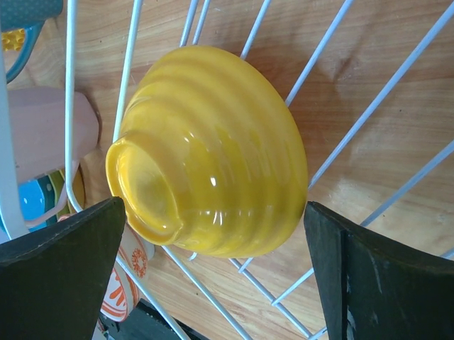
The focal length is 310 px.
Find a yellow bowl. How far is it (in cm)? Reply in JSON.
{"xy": [206, 166], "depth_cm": 12.6}
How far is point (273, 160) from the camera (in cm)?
13.0
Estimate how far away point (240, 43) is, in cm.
17.2
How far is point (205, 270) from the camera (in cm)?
27.4
